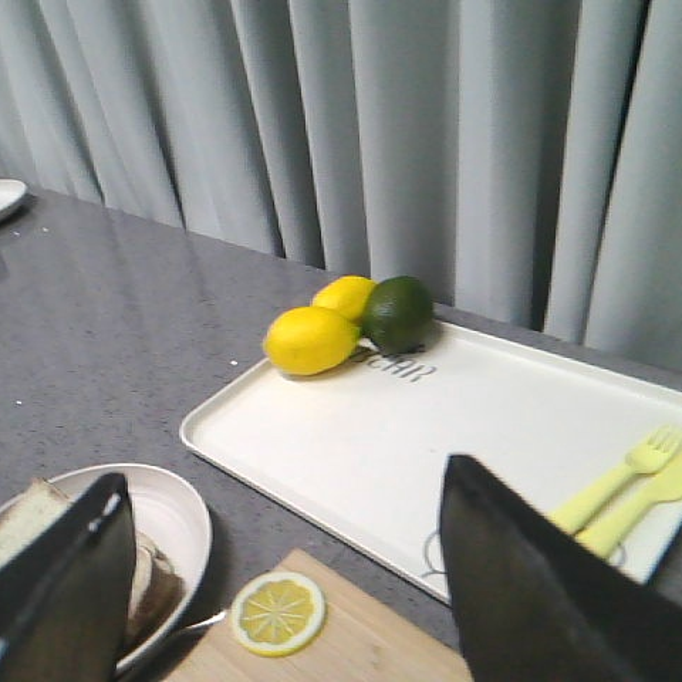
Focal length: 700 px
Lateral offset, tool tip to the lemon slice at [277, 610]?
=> left by 0.005 m
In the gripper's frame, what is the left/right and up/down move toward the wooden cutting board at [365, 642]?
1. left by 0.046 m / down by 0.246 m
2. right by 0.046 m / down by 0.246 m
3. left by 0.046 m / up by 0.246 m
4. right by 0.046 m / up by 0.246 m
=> 2
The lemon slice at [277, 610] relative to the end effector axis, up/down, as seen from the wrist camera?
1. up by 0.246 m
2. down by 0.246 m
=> 2
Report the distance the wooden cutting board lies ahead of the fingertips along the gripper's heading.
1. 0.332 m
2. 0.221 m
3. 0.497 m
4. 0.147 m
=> 2
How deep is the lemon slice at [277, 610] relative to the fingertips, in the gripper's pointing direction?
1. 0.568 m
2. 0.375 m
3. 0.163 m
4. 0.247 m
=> 4
